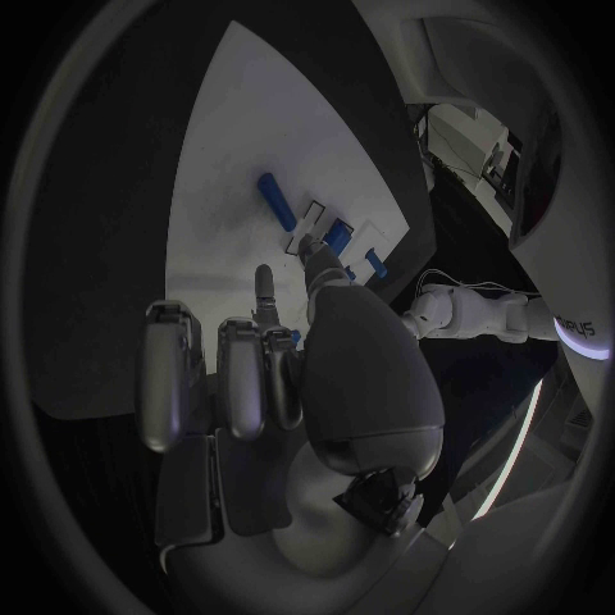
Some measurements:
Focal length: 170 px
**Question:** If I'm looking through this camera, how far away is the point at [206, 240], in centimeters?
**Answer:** The point at [206, 240] sits about 14.2 centimeters away.

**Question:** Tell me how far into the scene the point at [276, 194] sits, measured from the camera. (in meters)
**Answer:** About 0.132 meters.

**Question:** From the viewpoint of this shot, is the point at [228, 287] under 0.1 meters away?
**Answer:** Nope.

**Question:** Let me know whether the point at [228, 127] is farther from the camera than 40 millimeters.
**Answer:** Yep.

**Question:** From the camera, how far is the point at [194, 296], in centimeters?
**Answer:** It's 17.3 centimeters away.

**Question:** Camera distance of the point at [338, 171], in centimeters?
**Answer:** That's 16.2 centimeters.

